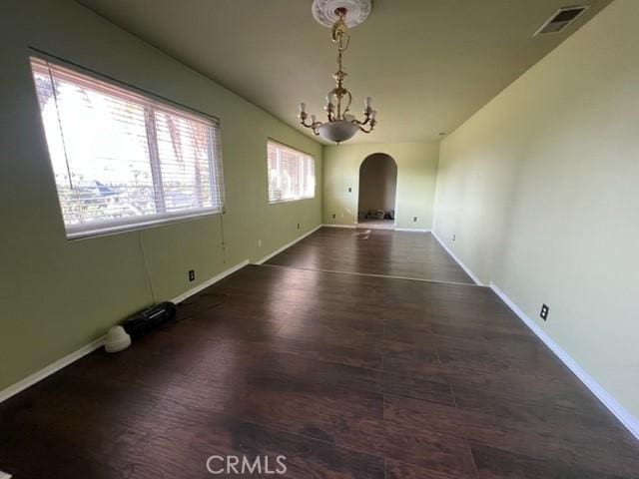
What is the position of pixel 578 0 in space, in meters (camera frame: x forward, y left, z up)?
(1.58, -1.62, 1.49)

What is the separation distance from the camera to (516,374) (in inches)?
68.4

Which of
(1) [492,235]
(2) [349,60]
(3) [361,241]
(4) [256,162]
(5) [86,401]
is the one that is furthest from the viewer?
(3) [361,241]

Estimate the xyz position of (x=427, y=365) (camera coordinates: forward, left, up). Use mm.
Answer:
(1816, -777, -906)

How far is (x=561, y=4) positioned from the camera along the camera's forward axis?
162 centimetres

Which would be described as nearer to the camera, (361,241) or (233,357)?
(233,357)

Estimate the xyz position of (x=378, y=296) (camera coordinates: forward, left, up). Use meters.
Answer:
(2.92, -0.69, -0.66)

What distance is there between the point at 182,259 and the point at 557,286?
345 centimetres

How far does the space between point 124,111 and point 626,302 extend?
3.70 metres

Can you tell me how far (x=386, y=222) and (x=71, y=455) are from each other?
8333mm

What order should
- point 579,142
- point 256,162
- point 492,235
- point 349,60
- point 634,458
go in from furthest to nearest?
point 256,162, point 492,235, point 349,60, point 579,142, point 634,458

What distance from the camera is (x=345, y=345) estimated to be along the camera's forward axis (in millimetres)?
2035

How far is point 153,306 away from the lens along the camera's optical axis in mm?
2314

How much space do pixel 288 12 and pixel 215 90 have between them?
5.40 feet

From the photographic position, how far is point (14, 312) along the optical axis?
59.6 inches

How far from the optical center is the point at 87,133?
72.5 inches

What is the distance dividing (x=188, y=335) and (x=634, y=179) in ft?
10.4

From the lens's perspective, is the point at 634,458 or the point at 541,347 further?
the point at 541,347

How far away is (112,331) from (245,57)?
2.62 m

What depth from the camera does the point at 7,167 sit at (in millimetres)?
1452

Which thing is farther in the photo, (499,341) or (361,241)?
(361,241)

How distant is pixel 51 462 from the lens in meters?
1.16

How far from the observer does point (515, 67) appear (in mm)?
2496
